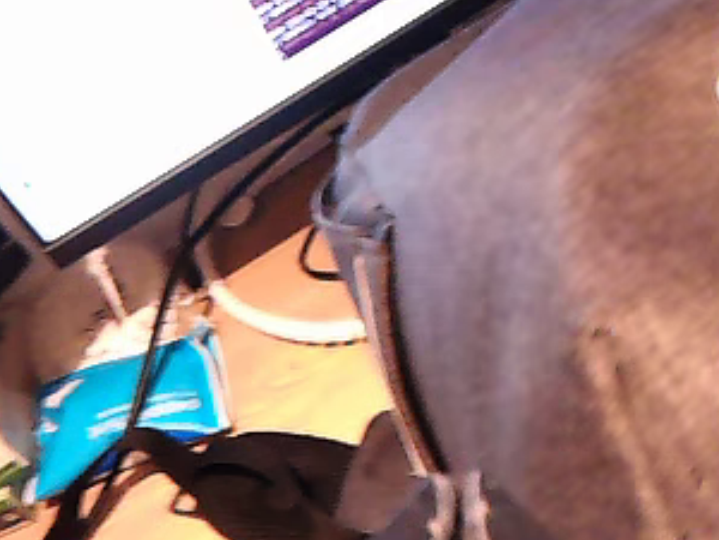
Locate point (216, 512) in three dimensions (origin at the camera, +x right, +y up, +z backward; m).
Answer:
(-0.076, -0.129, -0.582)

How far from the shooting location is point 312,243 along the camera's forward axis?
0.71m

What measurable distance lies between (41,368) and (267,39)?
0.854ft

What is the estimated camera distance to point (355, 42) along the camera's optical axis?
1.983 feet

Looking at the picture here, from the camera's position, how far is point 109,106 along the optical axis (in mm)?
569

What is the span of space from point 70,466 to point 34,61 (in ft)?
0.74

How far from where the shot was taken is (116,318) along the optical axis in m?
0.70

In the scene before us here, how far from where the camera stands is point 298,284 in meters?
0.69

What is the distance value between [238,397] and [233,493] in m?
0.07

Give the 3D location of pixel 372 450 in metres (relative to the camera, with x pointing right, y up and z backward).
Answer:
(0.007, -0.092, -0.551)

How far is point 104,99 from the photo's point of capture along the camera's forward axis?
0.57 metres

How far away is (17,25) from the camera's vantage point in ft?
1.75

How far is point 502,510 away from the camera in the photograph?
0.12m

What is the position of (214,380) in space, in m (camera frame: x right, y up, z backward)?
(-0.084, -0.064, -0.638)

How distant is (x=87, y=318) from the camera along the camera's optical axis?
0.71m
